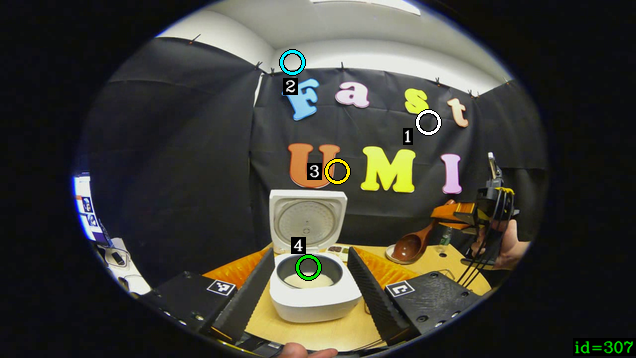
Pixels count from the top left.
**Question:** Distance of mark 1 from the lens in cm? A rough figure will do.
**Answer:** 76

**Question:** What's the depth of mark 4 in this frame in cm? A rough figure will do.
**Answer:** 48

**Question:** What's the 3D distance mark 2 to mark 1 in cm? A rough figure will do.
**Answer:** 115

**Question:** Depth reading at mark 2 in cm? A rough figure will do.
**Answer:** 94

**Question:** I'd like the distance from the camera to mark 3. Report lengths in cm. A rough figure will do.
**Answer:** 91

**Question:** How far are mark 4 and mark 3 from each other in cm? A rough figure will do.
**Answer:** 61

